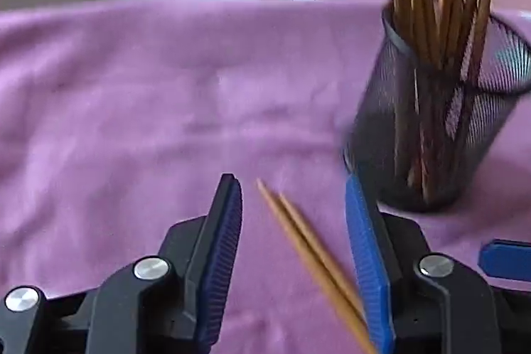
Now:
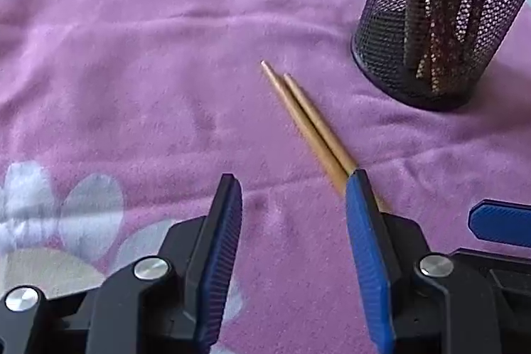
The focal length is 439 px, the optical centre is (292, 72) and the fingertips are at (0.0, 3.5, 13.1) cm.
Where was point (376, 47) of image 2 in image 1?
[367, 154]
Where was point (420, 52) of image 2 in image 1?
[410, 162]
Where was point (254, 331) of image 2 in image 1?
out of view
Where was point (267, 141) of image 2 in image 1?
[267, 264]
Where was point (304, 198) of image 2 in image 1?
[304, 316]
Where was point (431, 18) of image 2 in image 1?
[420, 130]
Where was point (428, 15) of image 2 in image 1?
[417, 127]
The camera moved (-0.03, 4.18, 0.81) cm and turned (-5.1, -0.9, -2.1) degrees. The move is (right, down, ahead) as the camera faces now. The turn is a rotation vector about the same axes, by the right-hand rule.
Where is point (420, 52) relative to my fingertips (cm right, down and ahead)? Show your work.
In image 1: (410, 162)
Lens distortion: too large to triangulate
Depth ≈ 20.9 cm
Right of the camera ≈ 6.3 cm
Down from the camera ≈ -1.0 cm
Offset = (right, down, depth) - fingertips = (6.3, -1.0, 20.9) - (0.0, 3.5, 13.1) = (6.3, -4.5, 7.8) cm
Between the fingers? no
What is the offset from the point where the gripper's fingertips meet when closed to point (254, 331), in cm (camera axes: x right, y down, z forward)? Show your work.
In image 1: out of view, so can't triangulate
Depth ≈ 13.1 cm
Right of the camera ≈ -1.3 cm
Down from the camera ≈ 8.9 cm
Offset = (right, down, depth) - fingertips = (-1.3, 8.9, 13.1) - (0.0, 3.5, 13.1) = (-1.3, 5.4, 0.0) cm
Between the fingers? no
